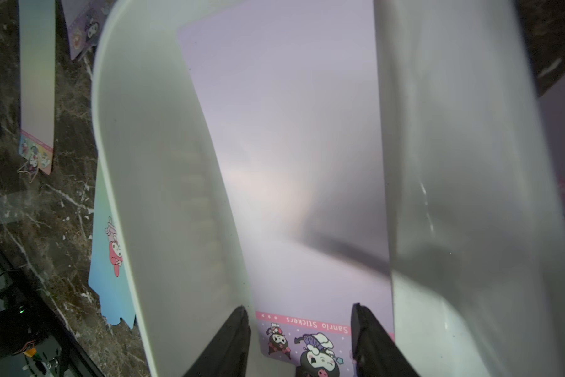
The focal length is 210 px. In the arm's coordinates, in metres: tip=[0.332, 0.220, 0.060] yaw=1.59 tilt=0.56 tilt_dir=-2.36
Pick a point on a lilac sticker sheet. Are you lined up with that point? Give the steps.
Lilac sticker sheet: at (281, 60)
Where the gripper would land: (324, 276)
Gap right in the picture ≈ -0.012 m
Gap up in the picture ≈ 0.108 m
Picture right, in the arm's axes = (cos(yaw), sin(yaw)) = (cos(1.59), sin(1.59)) = (-0.019, 1.000)
Picture up, in the arm's axes = (-sin(yaw), cos(yaw)) = (-1.000, -0.019)
Move = gap right · picture right + gap up · picture up = -0.012 · (-0.019, 1.000) + 0.108 · (-1.000, -0.019) = (-0.108, -0.014) m
Target = tip + move = (0.332, 0.220) + (-0.108, -0.014) = (0.224, 0.206) m
Distance to move = √((-0.108)² + (-0.014)²) = 0.109 m
Lined up (within 0.02 m)? 0.109 ≥ 0.02, so no
